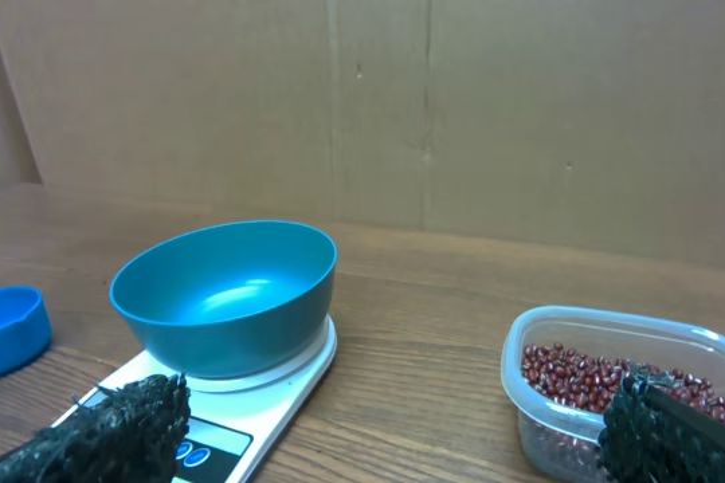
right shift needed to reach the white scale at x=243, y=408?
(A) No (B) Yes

(A)

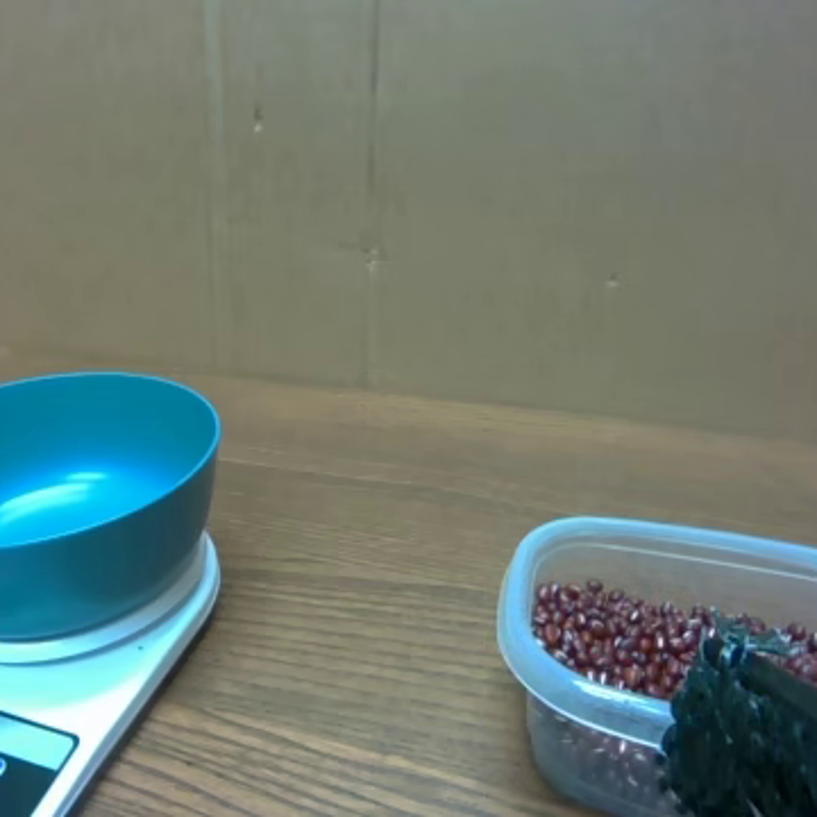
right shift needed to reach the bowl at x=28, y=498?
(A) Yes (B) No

(B)

